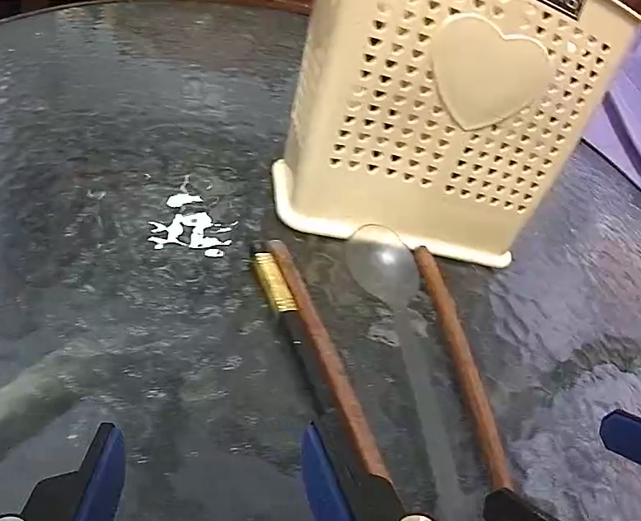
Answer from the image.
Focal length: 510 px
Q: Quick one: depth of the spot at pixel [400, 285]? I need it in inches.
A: ~9.1 inches.
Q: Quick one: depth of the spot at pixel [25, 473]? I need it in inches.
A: ~4.7 inches.
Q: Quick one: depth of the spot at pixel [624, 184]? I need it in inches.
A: ~20.3 inches.
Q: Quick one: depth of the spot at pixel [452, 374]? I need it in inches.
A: ~7.9 inches.
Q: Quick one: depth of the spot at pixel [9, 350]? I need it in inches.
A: ~5.8 inches.
